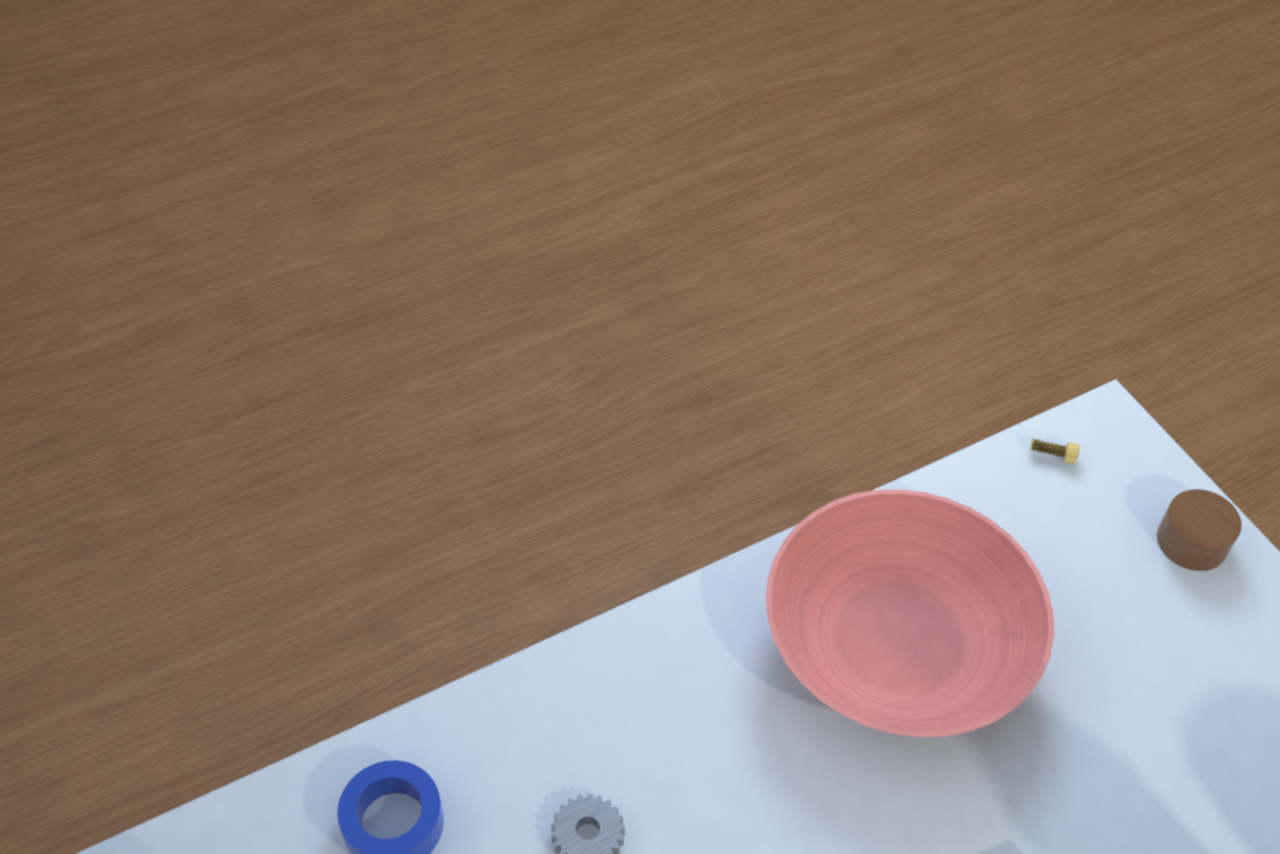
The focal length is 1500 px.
- Estimate the camera's range to the gear at (x=583, y=816). (in centimeters) Number only.
= 74.1
- Roughly how far is the gear at (x=583, y=816) from the bowl at (x=910, y=613) in the actual scene? (in centimeters) Number only.
= 21.4
- Tell me if the spot at (x=501, y=68) is farther away than the cylinder at (x=1198, y=530). Reply YES or NO.
= YES.
